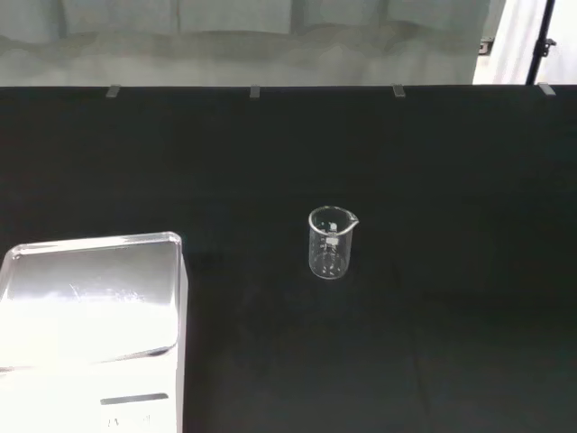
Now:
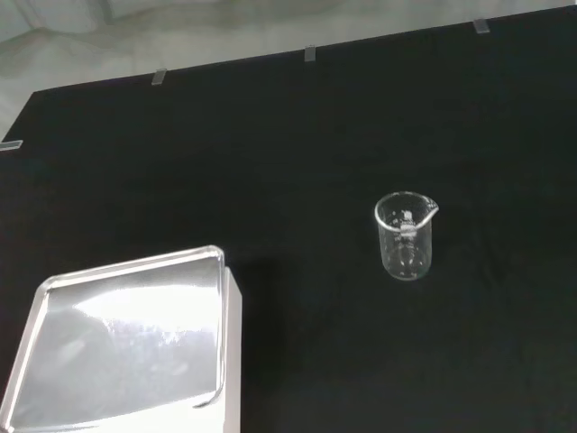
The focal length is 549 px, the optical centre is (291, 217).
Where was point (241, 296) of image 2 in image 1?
[188, 280]
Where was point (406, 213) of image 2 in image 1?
[332, 225]
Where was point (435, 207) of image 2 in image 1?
[356, 220]
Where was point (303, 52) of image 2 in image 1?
[248, 89]
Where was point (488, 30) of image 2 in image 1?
[404, 94]
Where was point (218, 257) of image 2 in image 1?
[176, 242]
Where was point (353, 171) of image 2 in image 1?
[288, 191]
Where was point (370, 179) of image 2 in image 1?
[302, 199]
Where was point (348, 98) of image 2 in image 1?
[286, 133]
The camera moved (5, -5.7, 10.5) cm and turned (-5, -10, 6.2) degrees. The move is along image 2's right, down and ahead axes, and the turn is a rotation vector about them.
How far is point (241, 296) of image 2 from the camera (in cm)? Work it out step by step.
In image 1: (188, 280)
Lens distortion: small
With the camera's turn undone = (188, 280) rotated by (5, 10, -6.2) degrees = (290, 237)
Parallax in y = 237 − 296 = -59 px
Pixels from centre = 237 − 217 = 20 px
Depth = (focal length × move down − pixels from centre × move ahead) / parallax = (549 × (-5.7) − 20 × 10.5) / (-59) = (-3129.3 − 210) / (-59) = -3339.3 / (-59) = 56.6 cm
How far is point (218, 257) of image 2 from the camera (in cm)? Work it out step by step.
In image 1: (176, 242)
Lens distortion: small
With the camera's turn undone = (176, 242) rotated by (5, 10, -6.2) degrees = (274, 201)
Parallax in x = 274 − 218 = 56 px
Pixels from centre = 274 − 291 = -17 px
Depth = (focal length × move right − pixels from centre × move ahead) / parallax = (549 × 5 − (-17) × 10.5) / 56 = (2745 − (-178.5)) / 56 = 2923.5 / 56 = 52.2 cm
